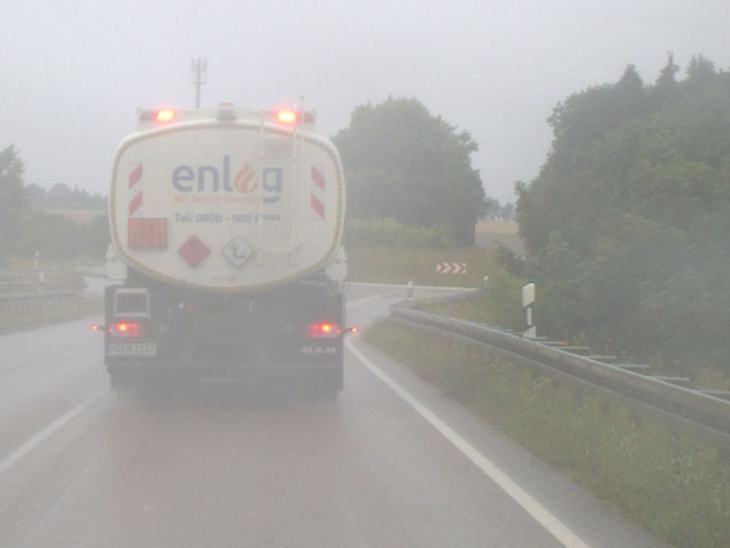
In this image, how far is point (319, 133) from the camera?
86.6 feet

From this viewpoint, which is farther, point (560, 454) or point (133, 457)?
point (133, 457)

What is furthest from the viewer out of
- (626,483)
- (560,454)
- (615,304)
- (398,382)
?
(615,304)

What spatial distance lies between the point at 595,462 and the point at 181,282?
24.9 feet

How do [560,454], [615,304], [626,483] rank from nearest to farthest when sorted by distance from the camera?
[626,483] < [560,454] < [615,304]

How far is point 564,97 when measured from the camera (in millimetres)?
26201

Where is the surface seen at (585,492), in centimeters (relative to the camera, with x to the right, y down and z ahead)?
(146, 144, 1756)

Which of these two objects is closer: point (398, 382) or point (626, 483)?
point (626, 483)

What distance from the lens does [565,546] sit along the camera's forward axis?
14.1 metres

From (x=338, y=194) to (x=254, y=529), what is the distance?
134 inches

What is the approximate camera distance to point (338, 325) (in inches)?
1033

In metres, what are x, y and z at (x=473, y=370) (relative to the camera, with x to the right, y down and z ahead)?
(1.25, 1.10, 30.54)

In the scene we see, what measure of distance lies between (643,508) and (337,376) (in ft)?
34.0

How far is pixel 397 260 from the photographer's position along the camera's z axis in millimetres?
26352

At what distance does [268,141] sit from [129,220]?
158cm

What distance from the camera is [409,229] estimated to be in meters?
26.4

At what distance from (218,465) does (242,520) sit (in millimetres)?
585

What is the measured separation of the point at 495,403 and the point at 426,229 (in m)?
1.93

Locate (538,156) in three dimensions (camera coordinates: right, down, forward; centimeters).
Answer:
(170, -114, 2600)

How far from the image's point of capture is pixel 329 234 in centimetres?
2640

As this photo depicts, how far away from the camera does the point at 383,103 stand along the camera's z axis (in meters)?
26.4

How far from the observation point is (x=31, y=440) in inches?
1030

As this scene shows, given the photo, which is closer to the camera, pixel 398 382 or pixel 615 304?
pixel 398 382
